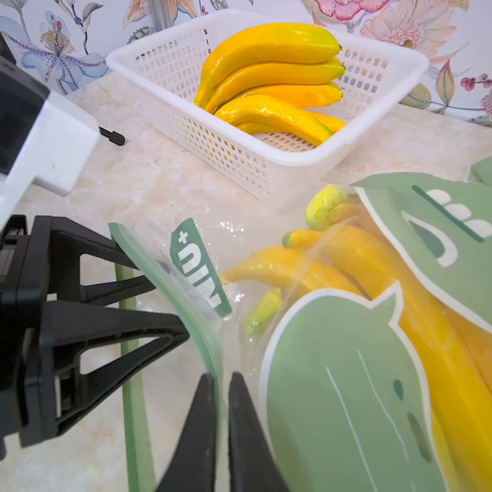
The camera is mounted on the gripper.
Q1. Which way, rightward or leftward in the camera's view, must the green zip strip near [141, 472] be slid to knock into the yellow banana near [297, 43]?
A1. Rightward.

Q2. If the yellow banana had been mistakenly moved to exactly where the green zip strip is, which way would it need to go back in the image, left or right?
A2. Right.

Q3. Sorting items by how far they are from the camera, closest first, does the green zip strip come after the yellow banana?
A3. No.

Q4. In a re-render with exponential distance fog, which would show weaker contrast, the yellow banana or the green zip strip?
A4. The yellow banana.

